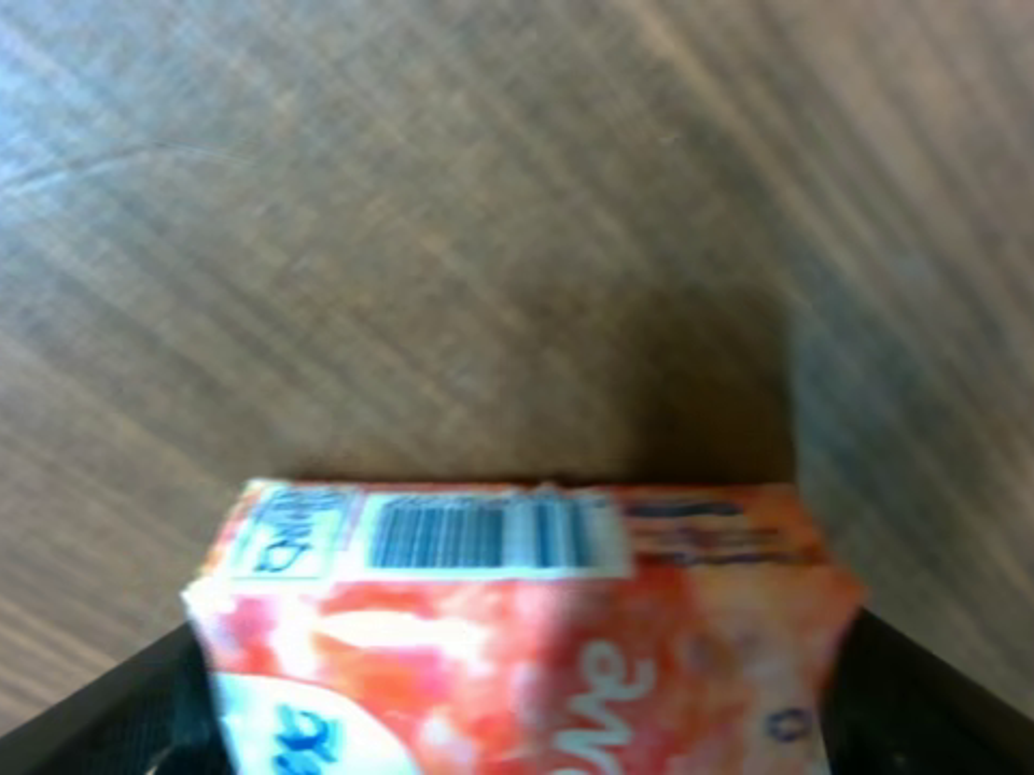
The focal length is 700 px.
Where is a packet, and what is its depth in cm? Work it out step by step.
Pixel: (457, 627)
Opposite edges: (194, 627), (845, 627)
Span in pixels = 845 − 194 = 651 px
True span ≈ 6.9 cm
Depth = focal length × true span / span in pixels = 700 × 6.9 / 651 = 7.4 cm
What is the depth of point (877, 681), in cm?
7.5
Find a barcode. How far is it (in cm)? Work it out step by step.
Pixel: (543, 534)
Opposite edges: (358, 536), (619, 536)
Span in pixels = 619 − 358 = 261 px
True span ≈ 3.0 cm
Depth = focal length × true span / span in pixels = 700 × 3.0 / 261 = 8.0 cm
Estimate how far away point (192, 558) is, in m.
0.106
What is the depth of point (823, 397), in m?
0.092
